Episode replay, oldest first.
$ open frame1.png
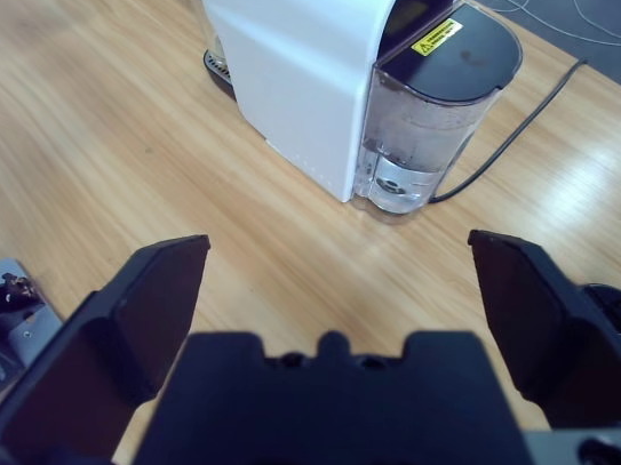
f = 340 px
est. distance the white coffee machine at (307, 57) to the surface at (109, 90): 31.3 cm
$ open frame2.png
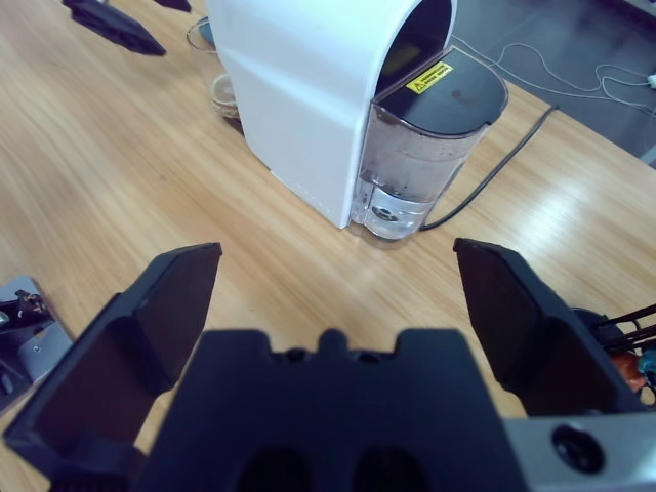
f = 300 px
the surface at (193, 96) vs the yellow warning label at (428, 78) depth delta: 21.6 cm
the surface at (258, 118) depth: 32.5 cm
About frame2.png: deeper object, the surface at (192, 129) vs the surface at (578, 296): the surface at (192, 129)
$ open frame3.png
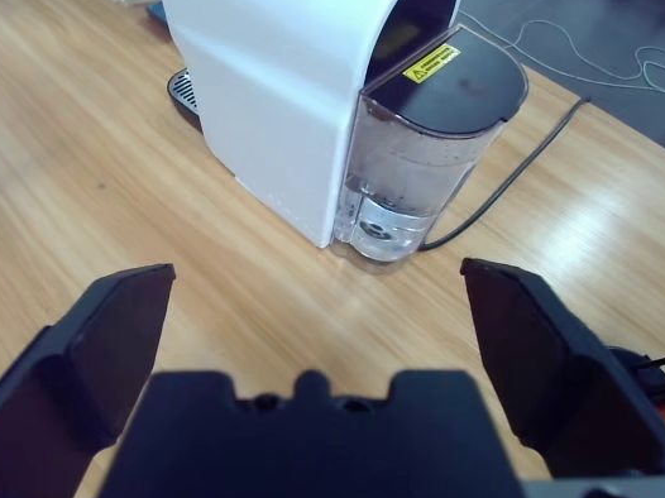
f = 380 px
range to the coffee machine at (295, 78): 24.4 cm
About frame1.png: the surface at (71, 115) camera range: 43.0 cm
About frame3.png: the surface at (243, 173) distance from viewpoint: 37.5 cm
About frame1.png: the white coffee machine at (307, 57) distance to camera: 25.9 cm
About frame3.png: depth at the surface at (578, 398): 7.3 cm
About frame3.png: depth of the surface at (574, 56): 198.0 cm
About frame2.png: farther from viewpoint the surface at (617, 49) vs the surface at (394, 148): the surface at (617, 49)
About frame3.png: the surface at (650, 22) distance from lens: 229.5 cm
